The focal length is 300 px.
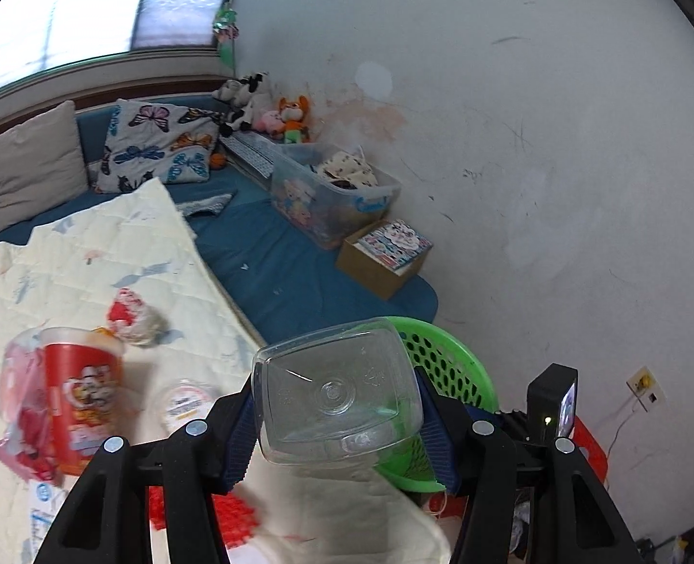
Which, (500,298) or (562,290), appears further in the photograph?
(500,298)

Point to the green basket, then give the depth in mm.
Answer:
(449,368), 464 mm

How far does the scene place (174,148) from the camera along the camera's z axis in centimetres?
113.3

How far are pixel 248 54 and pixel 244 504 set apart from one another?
2.007 metres

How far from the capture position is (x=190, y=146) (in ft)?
3.875

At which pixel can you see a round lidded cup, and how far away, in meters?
(184, 402), 0.213 meters

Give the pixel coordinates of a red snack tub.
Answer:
(80, 393)

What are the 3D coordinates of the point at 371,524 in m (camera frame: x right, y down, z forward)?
(0.024, 0.213, 0.198)

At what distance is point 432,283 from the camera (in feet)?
3.469

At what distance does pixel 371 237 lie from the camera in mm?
996

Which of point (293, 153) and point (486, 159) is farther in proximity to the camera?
point (293, 153)

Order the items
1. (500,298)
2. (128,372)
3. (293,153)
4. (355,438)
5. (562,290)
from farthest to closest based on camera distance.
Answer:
1. (293,153)
2. (500,298)
3. (562,290)
4. (128,372)
5. (355,438)

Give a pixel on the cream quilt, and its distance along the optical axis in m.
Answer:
(112, 257), 0.333 m

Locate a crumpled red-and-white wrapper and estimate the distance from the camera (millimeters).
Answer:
[132,317], 235 millimeters

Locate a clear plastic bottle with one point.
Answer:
(335,393)

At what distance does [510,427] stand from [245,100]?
1657 mm

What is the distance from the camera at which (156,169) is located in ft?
3.503

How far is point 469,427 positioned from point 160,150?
151.3cm

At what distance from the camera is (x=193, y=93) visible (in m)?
1.358

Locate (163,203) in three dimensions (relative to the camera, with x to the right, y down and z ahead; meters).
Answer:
(-0.314, -0.139, 0.429)

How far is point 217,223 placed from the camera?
96.7 centimetres

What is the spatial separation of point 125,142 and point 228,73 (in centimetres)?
89.3

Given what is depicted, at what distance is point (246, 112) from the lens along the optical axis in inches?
49.73
